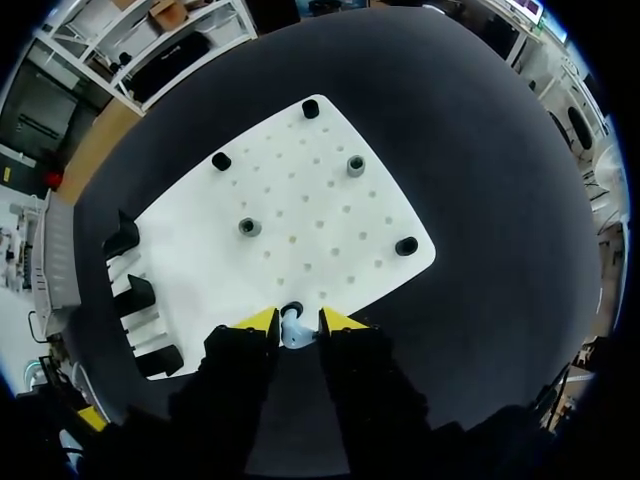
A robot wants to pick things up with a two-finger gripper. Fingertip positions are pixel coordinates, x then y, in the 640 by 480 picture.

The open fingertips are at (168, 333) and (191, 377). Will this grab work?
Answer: Yes

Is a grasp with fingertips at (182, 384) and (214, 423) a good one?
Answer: No

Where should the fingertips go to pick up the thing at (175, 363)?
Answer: [[167, 330], [197, 378]]

